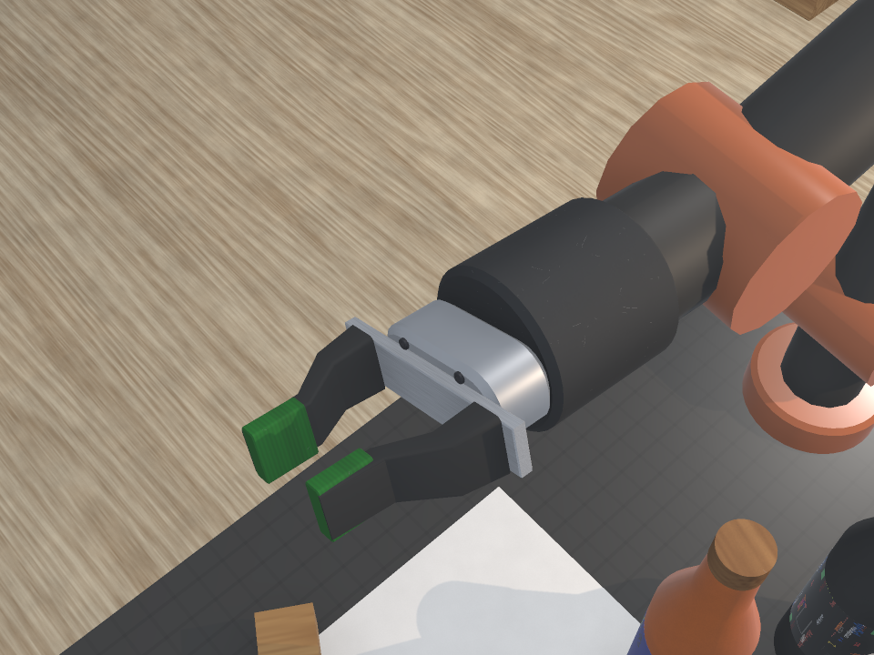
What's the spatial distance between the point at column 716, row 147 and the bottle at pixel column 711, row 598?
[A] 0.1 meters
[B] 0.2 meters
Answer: B
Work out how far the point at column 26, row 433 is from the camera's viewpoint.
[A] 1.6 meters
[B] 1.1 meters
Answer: A
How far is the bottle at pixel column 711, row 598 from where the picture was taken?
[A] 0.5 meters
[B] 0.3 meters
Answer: A
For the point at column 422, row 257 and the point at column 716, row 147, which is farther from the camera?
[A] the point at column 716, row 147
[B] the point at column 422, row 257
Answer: B
